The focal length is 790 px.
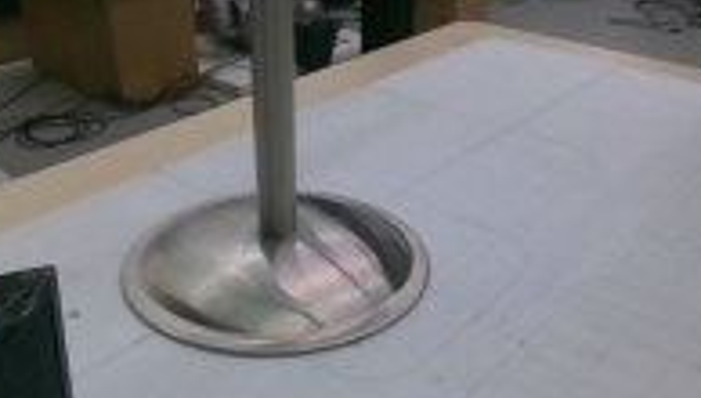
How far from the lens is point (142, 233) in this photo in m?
0.413

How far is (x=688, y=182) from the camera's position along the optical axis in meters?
0.483

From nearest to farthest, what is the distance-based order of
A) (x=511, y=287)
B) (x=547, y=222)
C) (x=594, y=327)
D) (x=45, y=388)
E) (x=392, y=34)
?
(x=45, y=388) → (x=594, y=327) → (x=511, y=287) → (x=547, y=222) → (x=392, y=34)

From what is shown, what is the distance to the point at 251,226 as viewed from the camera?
40.1cm

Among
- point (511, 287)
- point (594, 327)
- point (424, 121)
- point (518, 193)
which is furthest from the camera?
point (424, 121)

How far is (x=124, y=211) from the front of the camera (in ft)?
1.425

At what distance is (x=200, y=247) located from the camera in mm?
388

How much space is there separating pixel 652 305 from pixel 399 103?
0.280 m

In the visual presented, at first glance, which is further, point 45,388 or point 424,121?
point 424,121

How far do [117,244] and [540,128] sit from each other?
303 mm

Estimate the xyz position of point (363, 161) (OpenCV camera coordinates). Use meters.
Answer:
(0.008, -0.023, 0.499)

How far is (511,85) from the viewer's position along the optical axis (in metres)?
0.636

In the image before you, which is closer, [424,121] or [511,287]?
[511,287]

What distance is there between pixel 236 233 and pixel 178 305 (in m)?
0.059

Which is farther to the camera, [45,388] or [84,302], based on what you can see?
[84,302]

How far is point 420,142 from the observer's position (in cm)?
52.8

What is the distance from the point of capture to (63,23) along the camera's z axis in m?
2.374

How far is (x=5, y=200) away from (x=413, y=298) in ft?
0.800

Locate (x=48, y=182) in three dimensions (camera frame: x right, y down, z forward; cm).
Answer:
(-17.8, -0.9, 46.9)

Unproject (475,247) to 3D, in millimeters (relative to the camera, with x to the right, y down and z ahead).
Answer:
(65, 26, 407)

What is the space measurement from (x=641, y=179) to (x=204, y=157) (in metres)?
0.274

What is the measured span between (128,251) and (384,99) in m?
0.265

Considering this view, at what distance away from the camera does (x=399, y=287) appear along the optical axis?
366 mm
